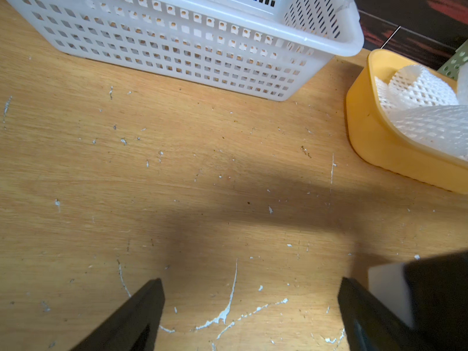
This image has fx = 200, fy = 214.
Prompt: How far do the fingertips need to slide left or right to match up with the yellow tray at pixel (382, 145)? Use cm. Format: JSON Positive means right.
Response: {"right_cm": 16.5}

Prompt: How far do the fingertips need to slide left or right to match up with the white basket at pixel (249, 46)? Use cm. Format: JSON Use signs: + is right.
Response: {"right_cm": 0.2}

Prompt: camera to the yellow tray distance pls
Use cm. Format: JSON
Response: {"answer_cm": 24.2}

